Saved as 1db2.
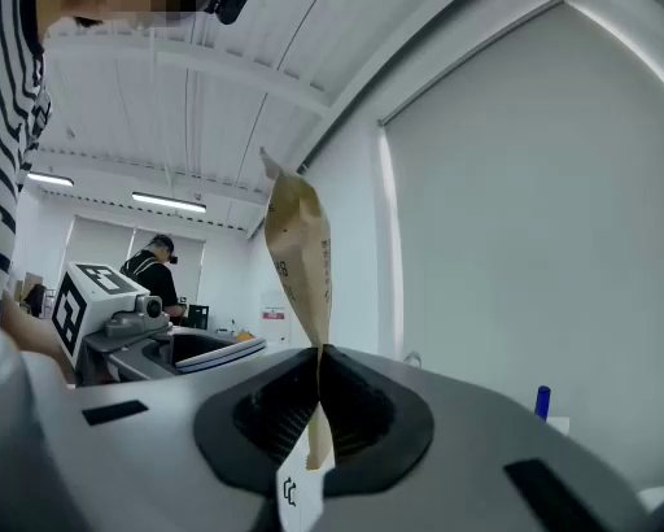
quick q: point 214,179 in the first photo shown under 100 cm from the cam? no
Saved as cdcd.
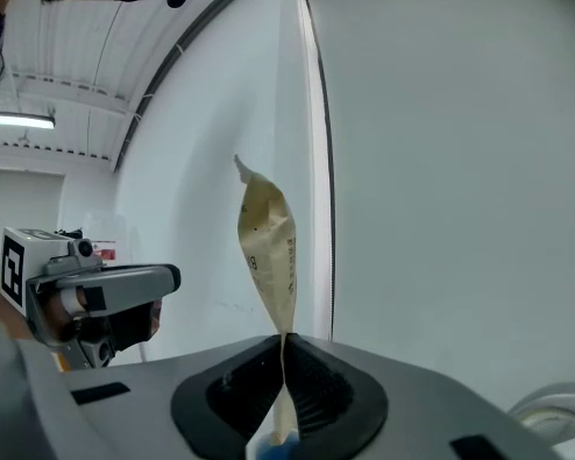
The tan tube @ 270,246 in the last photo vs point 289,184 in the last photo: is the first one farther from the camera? no
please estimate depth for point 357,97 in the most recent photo about 35.3 cm
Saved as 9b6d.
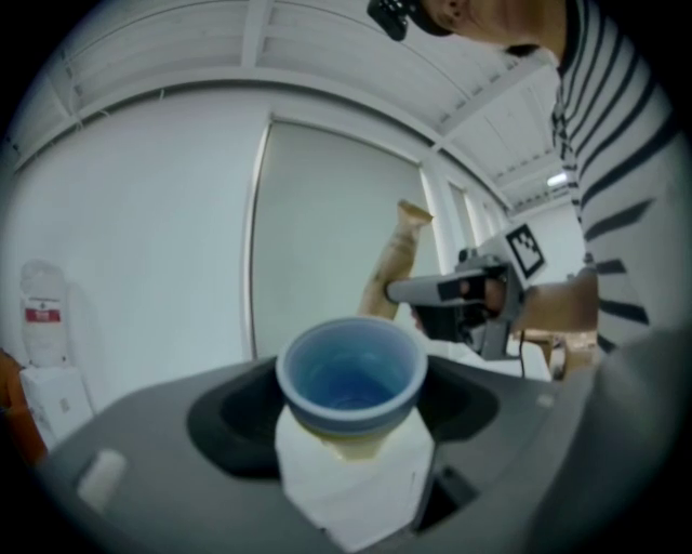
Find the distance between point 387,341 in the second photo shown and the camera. about 26.2 cm
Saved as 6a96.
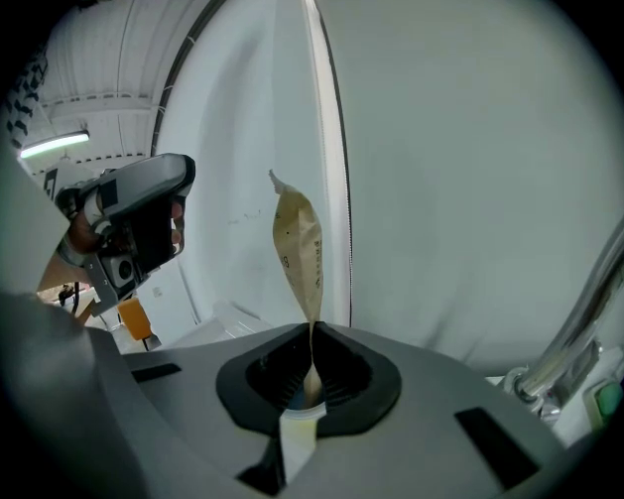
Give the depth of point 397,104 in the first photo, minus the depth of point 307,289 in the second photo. 79.8 cm
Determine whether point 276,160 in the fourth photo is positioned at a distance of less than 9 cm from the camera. no
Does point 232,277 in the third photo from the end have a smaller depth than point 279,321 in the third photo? yes
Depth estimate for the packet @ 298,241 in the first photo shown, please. about 9.2 cm
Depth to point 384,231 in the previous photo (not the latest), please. about 115.1 cm
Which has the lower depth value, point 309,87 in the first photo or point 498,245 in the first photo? point 498,245 in the first photo
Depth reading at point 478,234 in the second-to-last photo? about 174.9 cm
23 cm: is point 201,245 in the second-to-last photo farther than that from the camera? yes
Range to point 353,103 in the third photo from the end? about 35.9 cm
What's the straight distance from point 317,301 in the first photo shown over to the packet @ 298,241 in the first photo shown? about 3.1 cm
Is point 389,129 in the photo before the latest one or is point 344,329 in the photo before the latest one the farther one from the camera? point 389,129 in the photo before the latest one
